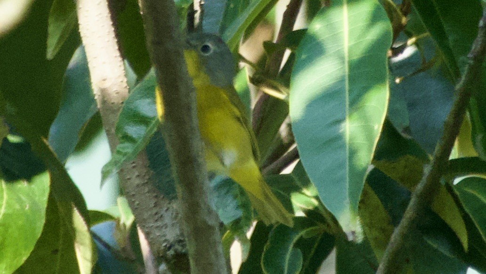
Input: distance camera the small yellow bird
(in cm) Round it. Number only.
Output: 44
